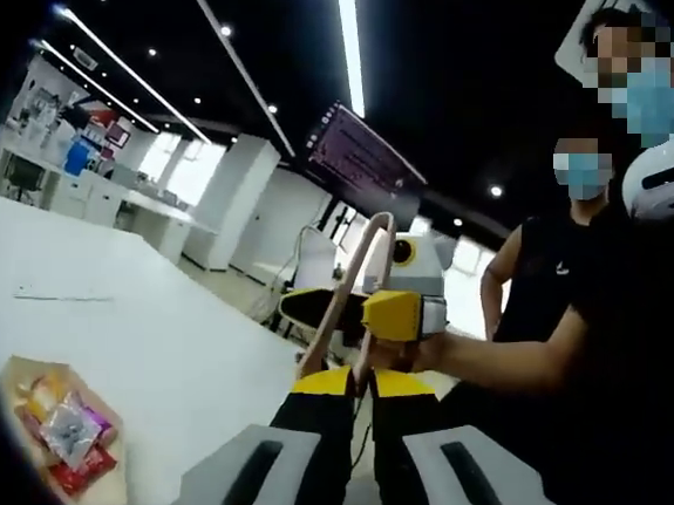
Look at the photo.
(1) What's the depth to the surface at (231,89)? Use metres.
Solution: 3.13m
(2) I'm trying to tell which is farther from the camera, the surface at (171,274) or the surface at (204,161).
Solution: The surface at (204,161)
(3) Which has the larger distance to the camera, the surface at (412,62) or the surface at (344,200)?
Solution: The surface at (412,62)
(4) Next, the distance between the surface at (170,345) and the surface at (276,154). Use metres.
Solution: 4.67m
